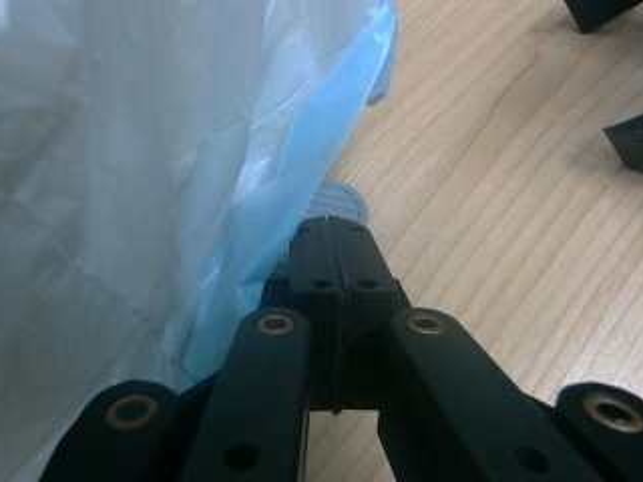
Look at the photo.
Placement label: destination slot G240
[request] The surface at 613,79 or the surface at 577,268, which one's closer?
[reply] surface at 577,268
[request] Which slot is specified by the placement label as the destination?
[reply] The placement label specifies slot G240 as the destination.
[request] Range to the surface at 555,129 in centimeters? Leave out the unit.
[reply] 17.8
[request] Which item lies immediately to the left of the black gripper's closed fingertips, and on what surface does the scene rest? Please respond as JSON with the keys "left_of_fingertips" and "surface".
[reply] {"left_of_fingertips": "crinkled white and light blue plastic sheet or bag", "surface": "light wood-grain surface"}
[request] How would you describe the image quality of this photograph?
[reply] The image is somewhat soft and grainy, although the main shapes remain clearly discernible.
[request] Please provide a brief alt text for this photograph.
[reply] Black gripper beside crinkled plastic on wood-grain surface
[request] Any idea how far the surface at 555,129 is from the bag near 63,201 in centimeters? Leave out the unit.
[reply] 19.3
